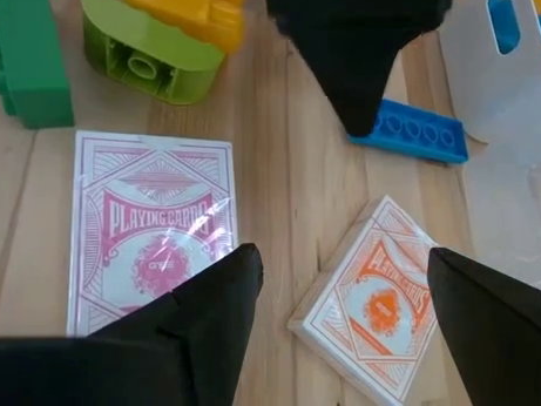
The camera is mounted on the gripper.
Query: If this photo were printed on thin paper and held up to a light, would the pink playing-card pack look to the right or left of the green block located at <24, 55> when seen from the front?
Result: right
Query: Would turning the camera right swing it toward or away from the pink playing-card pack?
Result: away from
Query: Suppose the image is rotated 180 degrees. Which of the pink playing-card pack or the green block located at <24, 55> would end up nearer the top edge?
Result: the pink playing-card pack
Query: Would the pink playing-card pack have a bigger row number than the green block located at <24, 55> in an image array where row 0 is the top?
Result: yes
